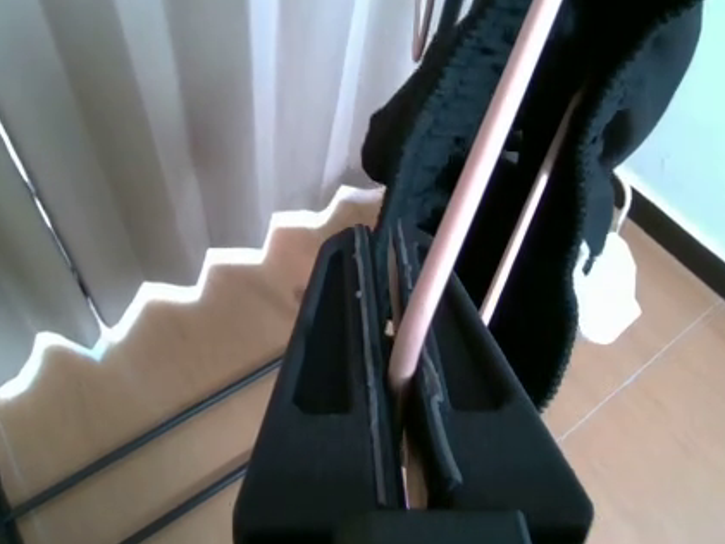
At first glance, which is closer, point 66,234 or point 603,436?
point 66,234

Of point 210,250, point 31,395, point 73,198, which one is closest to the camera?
point 73,198

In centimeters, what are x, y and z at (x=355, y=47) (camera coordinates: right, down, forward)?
(-1.7, -47.0, 117.4)

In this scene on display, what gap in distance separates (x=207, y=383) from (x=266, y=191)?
1.531ft

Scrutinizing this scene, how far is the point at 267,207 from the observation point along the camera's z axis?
1393 millimetres

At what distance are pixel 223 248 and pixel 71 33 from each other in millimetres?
711

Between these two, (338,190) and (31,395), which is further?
(338,190)

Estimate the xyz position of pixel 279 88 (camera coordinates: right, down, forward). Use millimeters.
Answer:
(-173, -380, 1157)

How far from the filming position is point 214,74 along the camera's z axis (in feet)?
3.316

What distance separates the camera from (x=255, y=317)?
1.379 metres

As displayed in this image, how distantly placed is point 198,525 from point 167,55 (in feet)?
2.874

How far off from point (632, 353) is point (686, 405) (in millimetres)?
166

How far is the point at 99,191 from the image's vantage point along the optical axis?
1040mm

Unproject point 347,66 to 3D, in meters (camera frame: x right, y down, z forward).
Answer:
(-0.035, -0.440, 1.200)

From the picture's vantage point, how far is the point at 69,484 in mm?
1087

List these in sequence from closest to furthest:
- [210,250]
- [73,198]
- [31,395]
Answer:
1. [73,198]
2. [31,395]
3. [210,250]

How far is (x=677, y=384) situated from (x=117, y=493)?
1.324m

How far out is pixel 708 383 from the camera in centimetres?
144.8

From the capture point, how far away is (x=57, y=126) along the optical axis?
875mm

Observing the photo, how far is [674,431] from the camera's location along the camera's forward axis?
1359mm

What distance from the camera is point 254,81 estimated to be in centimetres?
105.7

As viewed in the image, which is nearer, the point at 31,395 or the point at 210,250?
the point at 31,395

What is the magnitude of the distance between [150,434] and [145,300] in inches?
13.59
